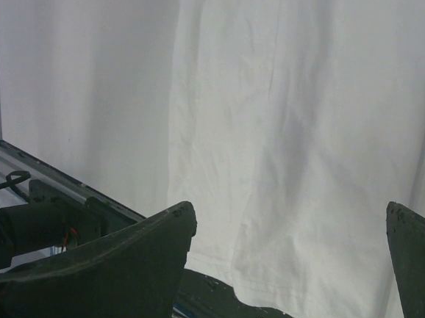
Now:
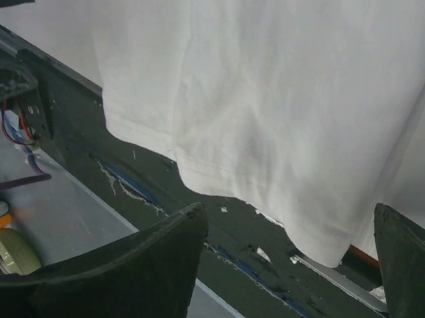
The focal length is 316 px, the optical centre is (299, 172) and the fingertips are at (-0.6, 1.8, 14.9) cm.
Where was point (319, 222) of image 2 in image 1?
out of view
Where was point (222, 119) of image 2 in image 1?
[270, 247]
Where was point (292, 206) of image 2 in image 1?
[325, 309]
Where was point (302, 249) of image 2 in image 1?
out of view
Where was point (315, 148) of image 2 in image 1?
[340, 264]
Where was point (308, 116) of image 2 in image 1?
[334, 242]
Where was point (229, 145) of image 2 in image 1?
[275, 266]
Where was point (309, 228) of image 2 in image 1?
out of view
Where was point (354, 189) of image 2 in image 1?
[371, 293]
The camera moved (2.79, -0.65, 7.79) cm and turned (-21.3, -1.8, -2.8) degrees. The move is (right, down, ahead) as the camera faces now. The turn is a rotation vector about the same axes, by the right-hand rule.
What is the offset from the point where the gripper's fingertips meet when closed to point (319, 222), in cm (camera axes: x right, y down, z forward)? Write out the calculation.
In image 1: out of view, so can't triangulate
Depth ≈ 16.3 cm
Right of the camera = (x − centre x) × depth / focal length = (319 − 299) × 16.3 / 316 = 1.0 cm
Down from the camera = (y − centre y) × depth / focal length = (222 − 172) × 16.3 / 316 = 2.6 cm
Offset = (right, down, depth) − fingertips = (1.0, 2.6, 16.3) − (-0.6, 1.8, 14.9) = (1.6, 0.8, 1.4) cm
Between the fingers? maybe
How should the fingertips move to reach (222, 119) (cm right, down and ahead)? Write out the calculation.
In image 1: (270, 247)
Lens distortion: small
Corrected for the turn = (270, 247) rotated by (21.3, 1.8, 2.8) degrees = (280, 127)
Shift in x = 280 − 222 = 58 px
Pixels from centre = 280 − 299 = -19 px
Depth = (focal length × move right − pixels from centre × move ahead) / shift = (316 × 2.79 − (-19) × 7.79) / 58 = (881.64 − (-148.01)) / 58 = 1029.65 / 58 = 17.8 cm
Right of the camera = (x − centre x) × depth / focal length = (222 − 299) × 17.8 / 316 = -4.3 cm
Down from the camera = (y − centre y) × depth / focal length = (119 − 172) × 17.8 / 316 = -3.0 cm
Offset = (right, down, depth) − fingertips = (-4.3, -3.0, 17.8) − (-0.6, 1.8, 14.9) = (-3.7, -4.8, 2.9) cm
Between the fingers? no
